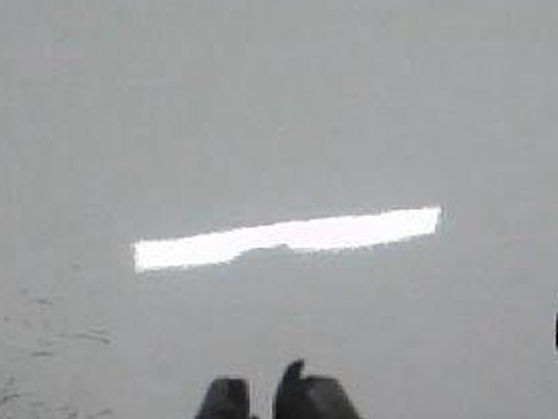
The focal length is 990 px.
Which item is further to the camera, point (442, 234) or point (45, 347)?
point (442, 234)

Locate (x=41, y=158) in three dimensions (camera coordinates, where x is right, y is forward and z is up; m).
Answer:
(-0.086, 0.358, 0.019)

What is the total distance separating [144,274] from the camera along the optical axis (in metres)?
0.362

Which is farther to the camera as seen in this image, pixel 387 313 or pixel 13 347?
pixel 387 313

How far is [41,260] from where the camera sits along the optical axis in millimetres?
356

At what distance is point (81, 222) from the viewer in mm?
359

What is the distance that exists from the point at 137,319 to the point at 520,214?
15.5 centimetres

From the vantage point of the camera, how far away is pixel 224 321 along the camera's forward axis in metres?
0.367

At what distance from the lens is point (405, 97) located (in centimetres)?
38.6

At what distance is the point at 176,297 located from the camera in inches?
14.34

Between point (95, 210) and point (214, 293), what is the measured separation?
53mm

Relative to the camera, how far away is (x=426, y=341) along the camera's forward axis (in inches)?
14.95

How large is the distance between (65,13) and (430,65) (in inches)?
5.53

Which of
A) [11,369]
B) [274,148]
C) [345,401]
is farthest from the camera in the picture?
[274,148]

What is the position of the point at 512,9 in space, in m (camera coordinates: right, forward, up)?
(0.093, 0.396, 0.080)

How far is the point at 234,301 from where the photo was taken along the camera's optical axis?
0.368m

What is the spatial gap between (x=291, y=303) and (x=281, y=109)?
7.4cm

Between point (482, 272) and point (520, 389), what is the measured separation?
0.157ft

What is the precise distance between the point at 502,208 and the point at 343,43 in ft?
0.295

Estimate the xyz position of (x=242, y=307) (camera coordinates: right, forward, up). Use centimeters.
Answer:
(-1.4, 36.8, -3.7)

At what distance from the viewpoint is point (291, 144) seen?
37.6 cm

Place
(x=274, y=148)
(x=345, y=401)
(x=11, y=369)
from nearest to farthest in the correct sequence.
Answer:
(x=345, y=401) → (x=11, y=369) → (x=274, y=148)
